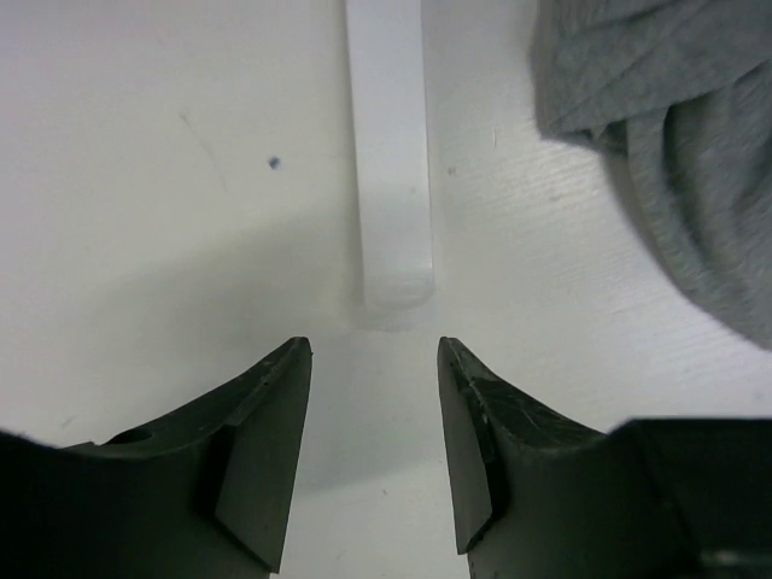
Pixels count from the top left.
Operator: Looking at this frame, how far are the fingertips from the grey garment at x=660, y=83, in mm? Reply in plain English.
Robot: The grey garment is located 133 millimetres from the end effector's fingertips.
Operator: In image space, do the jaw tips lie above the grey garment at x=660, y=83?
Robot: No.
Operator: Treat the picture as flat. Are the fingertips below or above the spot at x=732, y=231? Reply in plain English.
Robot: The fingertips appear below the spot at x=732, y=231 in the picture.
